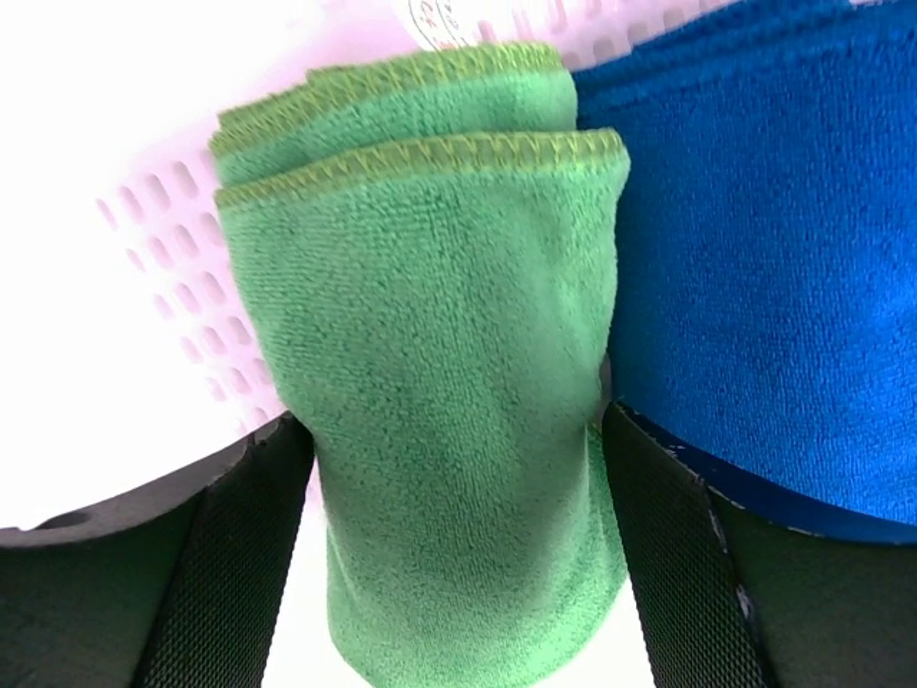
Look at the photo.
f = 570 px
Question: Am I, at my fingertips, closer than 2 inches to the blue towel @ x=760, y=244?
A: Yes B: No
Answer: B

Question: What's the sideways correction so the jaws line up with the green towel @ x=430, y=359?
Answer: Left 0.2 inches

